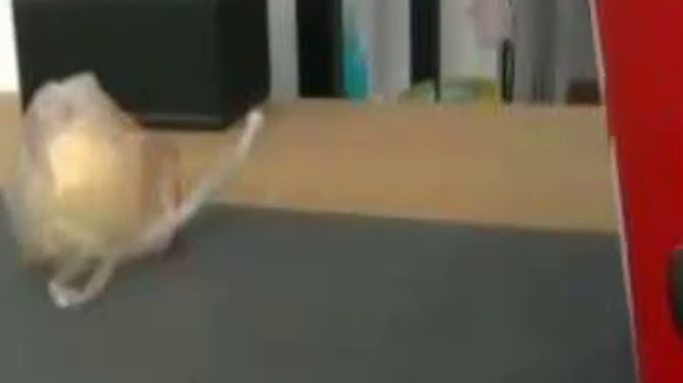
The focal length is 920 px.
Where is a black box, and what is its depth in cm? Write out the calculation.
Location: (172, 40)
Opposite edges: (17, 54), (266, 42)
Span in pixels = sqrt((266 - 17)**2 + (54 - 42)**2) = 249 px
Actual span ~ 22.5 cm
Depth = focal length * actual span / span in pixels = 920 * 22.5 / 249 = 83.1 cm
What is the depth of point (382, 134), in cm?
73.7
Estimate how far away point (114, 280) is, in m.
0.534
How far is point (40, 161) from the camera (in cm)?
53.8
